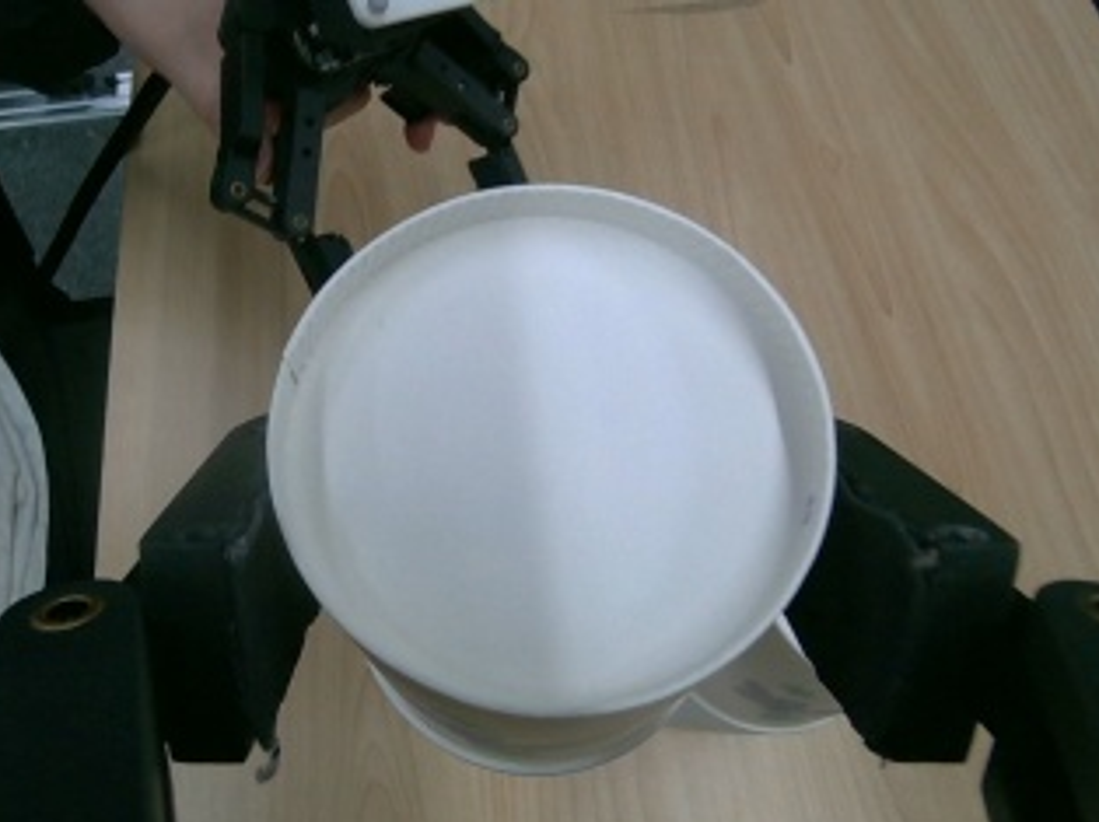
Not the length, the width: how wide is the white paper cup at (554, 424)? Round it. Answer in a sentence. My estimate is 0.06 meters.
